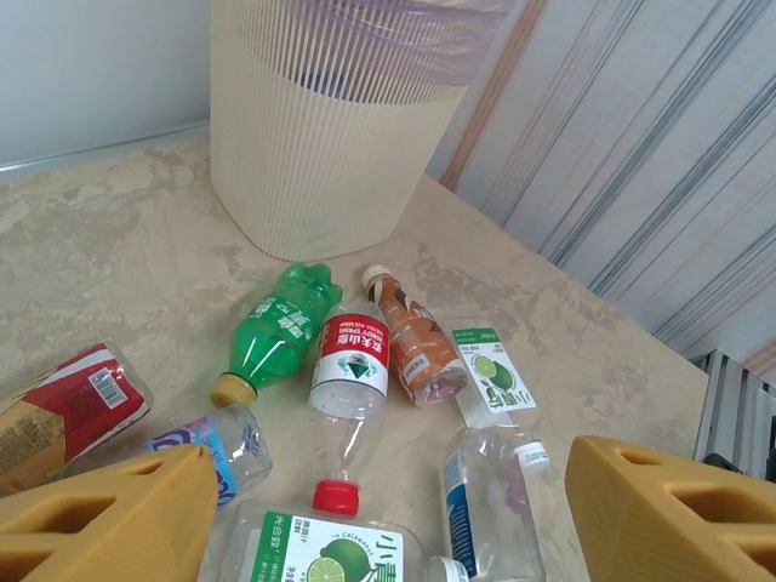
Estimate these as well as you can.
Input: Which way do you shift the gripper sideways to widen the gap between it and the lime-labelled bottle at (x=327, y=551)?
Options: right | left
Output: right
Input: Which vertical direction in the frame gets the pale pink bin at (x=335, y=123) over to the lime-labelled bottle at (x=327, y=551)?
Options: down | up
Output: down
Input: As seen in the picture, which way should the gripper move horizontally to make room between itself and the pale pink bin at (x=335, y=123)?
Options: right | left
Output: right
